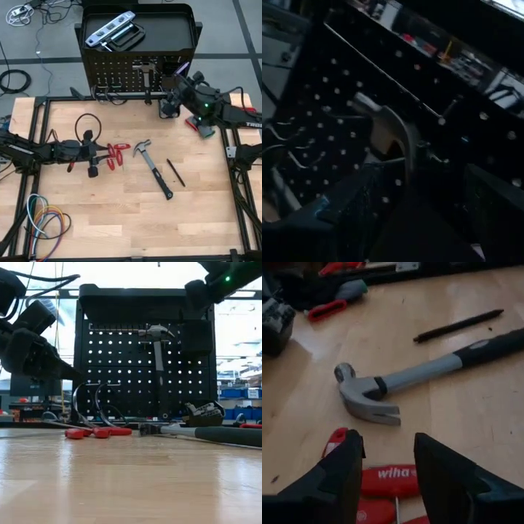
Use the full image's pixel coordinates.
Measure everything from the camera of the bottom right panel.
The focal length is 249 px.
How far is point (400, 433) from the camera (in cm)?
24.2
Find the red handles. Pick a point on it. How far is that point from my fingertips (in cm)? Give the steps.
Where the fingertips would meet: at (387, 445), depth: about 11.0 cm
Red handles: at (385, 480), depth: about 19.6 cm
Forward = object depth - fingertip depth = 19.6 - 11.0 = 8.6 cm
Right of the fingertips: about 0.6 cm
Down from the fingertips: about 4.3 cm
Distance = sqrt(forward^2 + right^2 + down^2) = sqrt(8.6^2 + 0.6^2 + 4.3^2) = 9.6 cm
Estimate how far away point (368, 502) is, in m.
0.19
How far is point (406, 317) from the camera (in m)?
0.42
